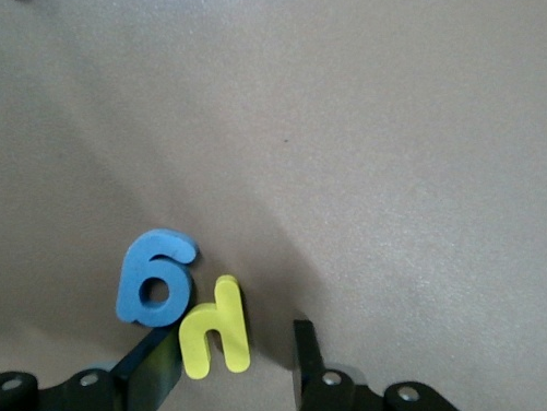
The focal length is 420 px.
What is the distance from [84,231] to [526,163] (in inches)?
6.16

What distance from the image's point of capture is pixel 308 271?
0.151m

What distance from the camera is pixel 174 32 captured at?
0.442ft

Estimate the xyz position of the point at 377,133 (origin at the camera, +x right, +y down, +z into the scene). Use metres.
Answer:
(0.035, -0.025, 0.146)

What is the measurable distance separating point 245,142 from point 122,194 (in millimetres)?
45

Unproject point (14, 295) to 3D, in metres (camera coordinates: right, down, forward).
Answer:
(-0.090, 0.031, 0.143)

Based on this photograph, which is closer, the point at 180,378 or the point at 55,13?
the point at 55,13

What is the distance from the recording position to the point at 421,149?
0.148 m

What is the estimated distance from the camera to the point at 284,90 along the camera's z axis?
141 millimetres

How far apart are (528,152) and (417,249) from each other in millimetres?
52

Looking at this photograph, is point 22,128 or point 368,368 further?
point 368,368

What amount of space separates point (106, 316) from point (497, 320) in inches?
5.62

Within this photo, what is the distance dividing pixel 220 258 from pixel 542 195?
11.8 cm

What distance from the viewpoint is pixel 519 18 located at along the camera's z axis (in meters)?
0.144

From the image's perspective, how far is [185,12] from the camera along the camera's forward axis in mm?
134

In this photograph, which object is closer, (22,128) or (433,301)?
(22,128)

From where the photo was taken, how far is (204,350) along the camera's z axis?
142 mm

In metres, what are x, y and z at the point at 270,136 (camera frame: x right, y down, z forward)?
(-0.001, -0.023, 0.143)

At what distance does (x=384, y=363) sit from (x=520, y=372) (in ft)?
0.175

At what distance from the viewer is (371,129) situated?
14.5cm

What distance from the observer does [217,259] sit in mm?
148
